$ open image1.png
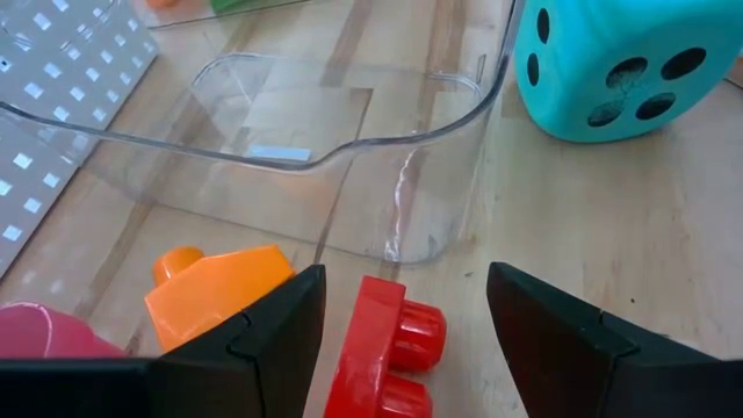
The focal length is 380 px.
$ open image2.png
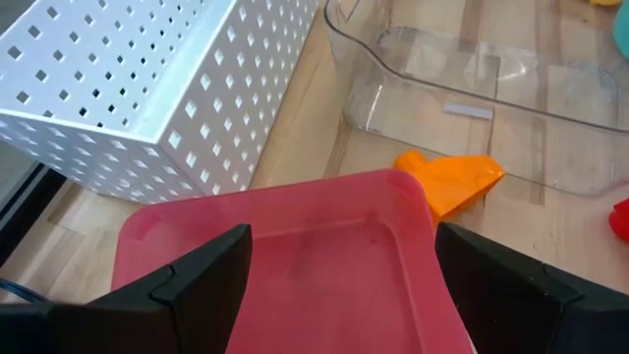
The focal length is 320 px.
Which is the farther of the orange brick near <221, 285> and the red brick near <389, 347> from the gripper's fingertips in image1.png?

The orange brick.

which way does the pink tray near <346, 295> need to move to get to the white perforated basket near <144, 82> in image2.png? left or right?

Left.

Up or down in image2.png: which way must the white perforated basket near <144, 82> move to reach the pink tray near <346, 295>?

Down.

